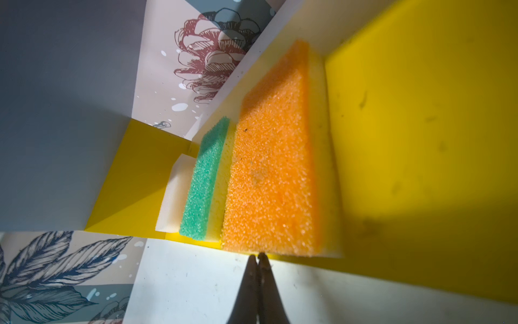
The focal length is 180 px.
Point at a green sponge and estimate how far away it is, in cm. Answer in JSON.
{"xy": [202, 220], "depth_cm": 15.9}
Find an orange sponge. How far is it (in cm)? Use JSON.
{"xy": [283, 198], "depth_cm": 8.6}
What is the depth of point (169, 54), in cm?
38.7
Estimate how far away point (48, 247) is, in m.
0.522
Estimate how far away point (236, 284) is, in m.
0.146
